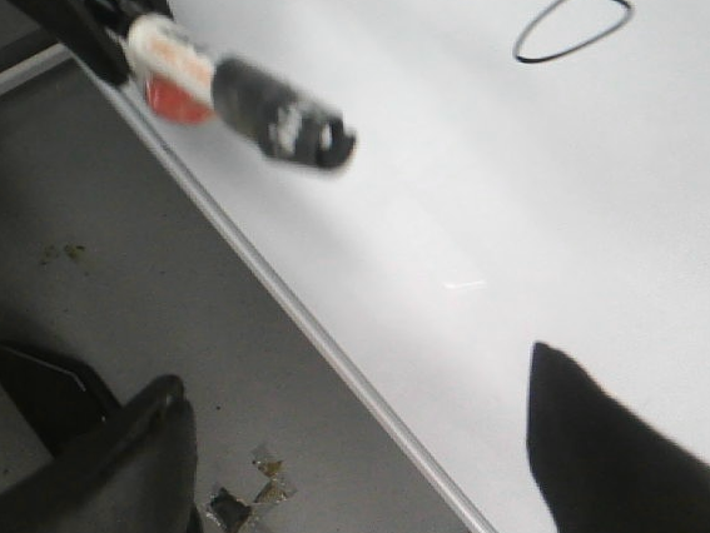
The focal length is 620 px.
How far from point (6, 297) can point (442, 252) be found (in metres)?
0.985

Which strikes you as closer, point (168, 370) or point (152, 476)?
point (152, 476)

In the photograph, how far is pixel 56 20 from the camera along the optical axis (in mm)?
174

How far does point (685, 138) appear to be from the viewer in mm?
287

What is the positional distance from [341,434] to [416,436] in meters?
0.702

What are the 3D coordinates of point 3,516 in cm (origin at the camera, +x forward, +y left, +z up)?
(7.0, 3.9, -2.8)

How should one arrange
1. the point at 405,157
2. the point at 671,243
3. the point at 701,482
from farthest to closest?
the point at 405,157, the point at 671,243, the point at 701,482

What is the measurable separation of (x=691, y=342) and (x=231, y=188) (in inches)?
12.38

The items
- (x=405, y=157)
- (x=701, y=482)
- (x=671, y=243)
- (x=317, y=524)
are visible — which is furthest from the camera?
(x=317, y=524)

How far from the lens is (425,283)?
15.50 inches

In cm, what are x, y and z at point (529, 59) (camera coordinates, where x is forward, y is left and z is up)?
(31.3, -8.9, 10.6)

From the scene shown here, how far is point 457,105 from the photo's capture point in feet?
1.122

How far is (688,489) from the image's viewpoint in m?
0.073

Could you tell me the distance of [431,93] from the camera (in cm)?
34.8

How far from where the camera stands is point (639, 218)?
0.310m

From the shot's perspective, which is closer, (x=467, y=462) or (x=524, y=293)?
(x=524, y=293)

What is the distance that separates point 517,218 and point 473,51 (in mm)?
94

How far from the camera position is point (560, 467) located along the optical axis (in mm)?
102

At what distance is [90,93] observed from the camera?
1244 millimetres

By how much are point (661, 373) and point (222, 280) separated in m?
0.934

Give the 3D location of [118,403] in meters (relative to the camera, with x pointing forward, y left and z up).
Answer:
(1.070, 0.405, -0.234)

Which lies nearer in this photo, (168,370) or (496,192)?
(496,192)

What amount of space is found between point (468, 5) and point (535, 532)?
0.329 meters
